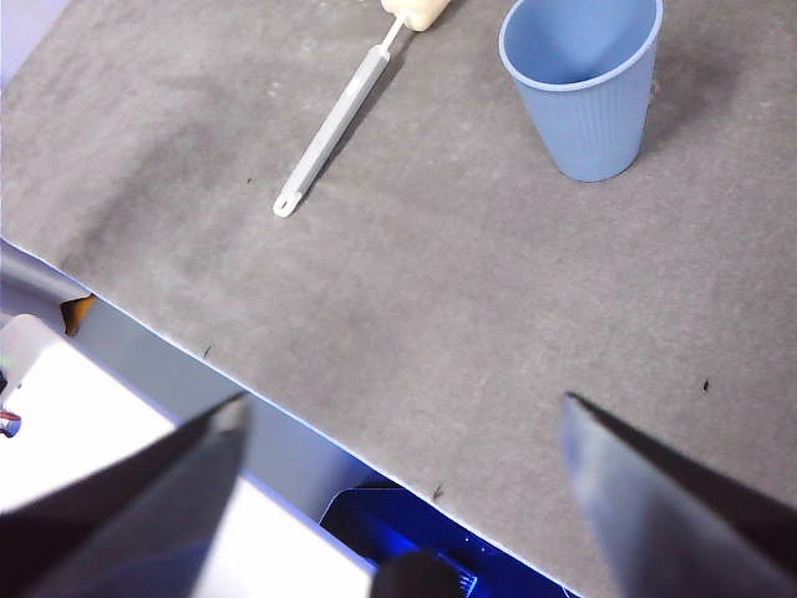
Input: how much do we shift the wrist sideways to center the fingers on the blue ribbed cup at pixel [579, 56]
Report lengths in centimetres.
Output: 10.5cm right.
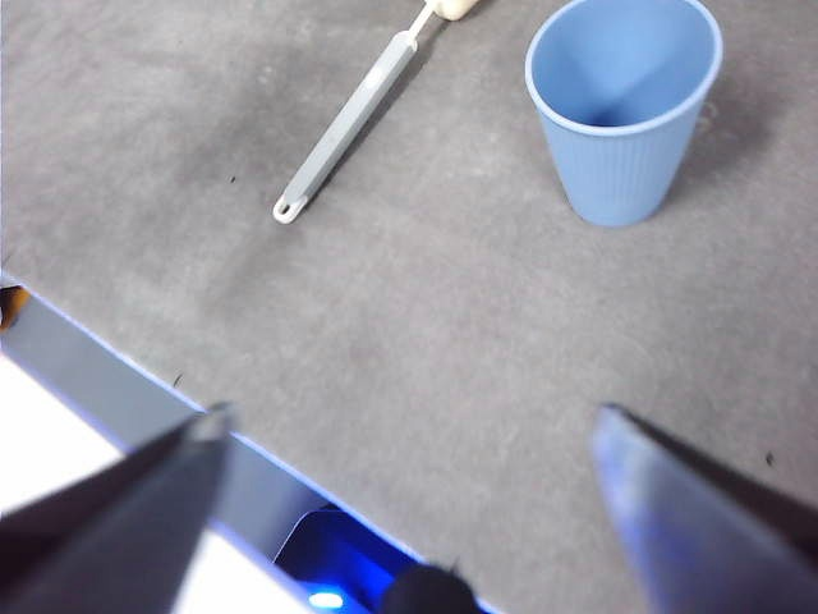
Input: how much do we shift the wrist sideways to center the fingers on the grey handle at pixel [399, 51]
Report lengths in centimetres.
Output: 1.3cm left.
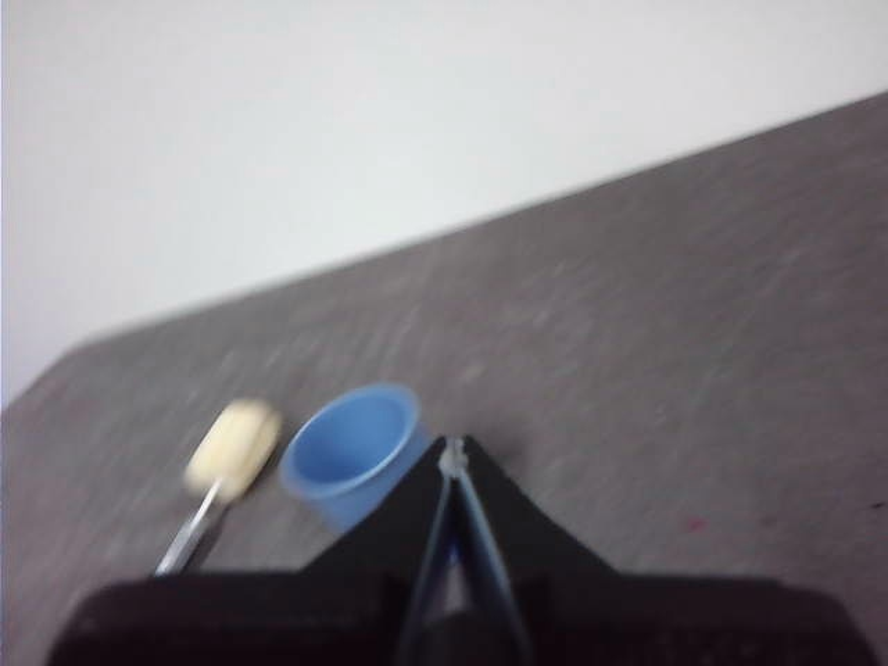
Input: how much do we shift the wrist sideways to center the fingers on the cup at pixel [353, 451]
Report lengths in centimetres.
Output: 6.3cm left.
